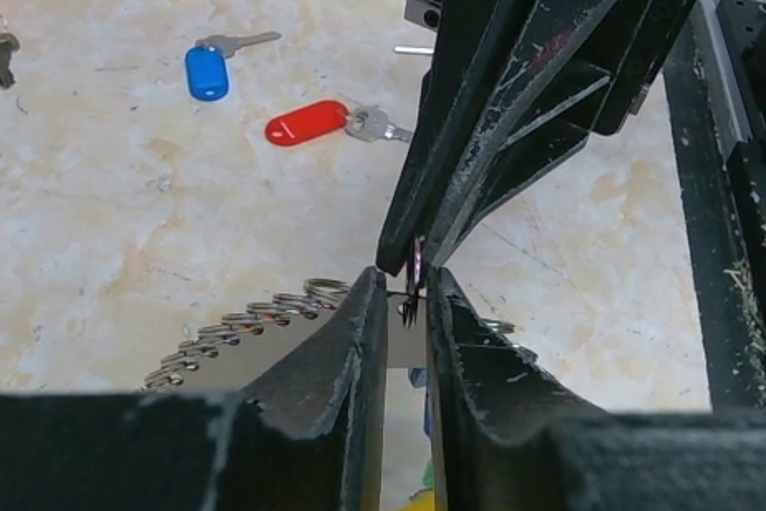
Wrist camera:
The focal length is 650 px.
Question: If the blue tag at (204, 63) and the red key at (319, 118) were packed in a box in reverse order from how the photo shows them, which side would the red key at (319, 118) be on, right or left?
Answer: left

Question: To move the view from the blue tag at (204, 63) over to the red key at (319, 118), should the camera pan left or right?
Answer: right

